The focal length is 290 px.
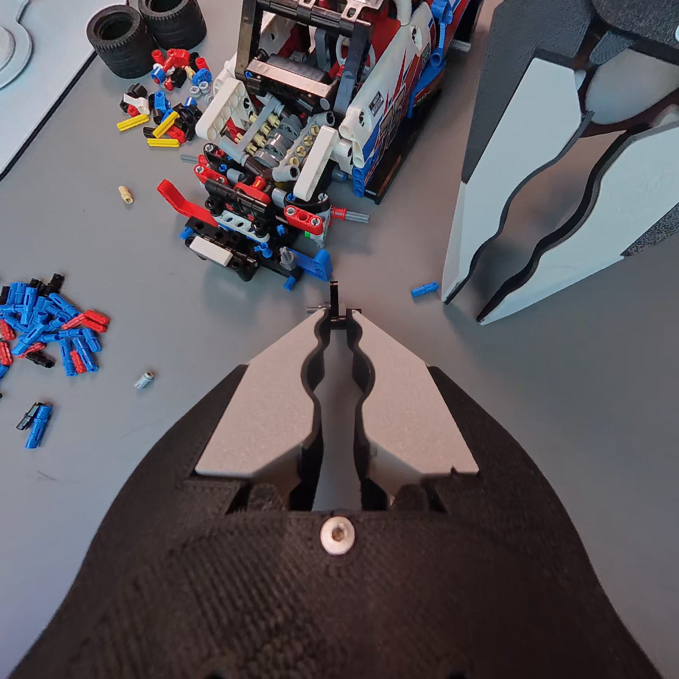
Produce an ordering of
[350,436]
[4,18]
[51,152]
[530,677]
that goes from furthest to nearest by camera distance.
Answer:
[4,18] > [51,152] > [350,436] > [530,677]

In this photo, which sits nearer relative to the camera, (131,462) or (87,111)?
(131,462)

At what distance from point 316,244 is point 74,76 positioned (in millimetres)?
252

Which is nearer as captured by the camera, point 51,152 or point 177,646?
point 177,646

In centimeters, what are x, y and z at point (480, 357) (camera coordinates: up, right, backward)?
(-1.0, 8.0, -16.2)

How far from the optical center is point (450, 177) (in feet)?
0.626

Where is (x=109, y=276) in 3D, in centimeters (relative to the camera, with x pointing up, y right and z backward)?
(4.2, -15.2, -19.1)

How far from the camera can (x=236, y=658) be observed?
3.8cm

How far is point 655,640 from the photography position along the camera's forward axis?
0.128 metres

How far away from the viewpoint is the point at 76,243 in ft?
0.650

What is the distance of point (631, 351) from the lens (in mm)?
157

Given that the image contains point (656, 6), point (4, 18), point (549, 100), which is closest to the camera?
point (656, 6)

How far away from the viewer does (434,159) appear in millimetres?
195

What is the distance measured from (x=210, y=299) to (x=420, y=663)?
185 mm

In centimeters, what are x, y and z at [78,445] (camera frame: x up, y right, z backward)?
(-6.1, -15.1, -16.6)

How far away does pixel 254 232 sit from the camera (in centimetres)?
16.2

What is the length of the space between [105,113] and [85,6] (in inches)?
4.78

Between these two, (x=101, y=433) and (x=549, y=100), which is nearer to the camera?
(x=549, y=100)

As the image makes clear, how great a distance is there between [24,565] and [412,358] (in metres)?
0.230

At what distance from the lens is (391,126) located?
6.85 inches

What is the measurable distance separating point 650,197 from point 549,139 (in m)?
0.039

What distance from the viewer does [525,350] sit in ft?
0.530

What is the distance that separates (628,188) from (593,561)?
0.164 meters
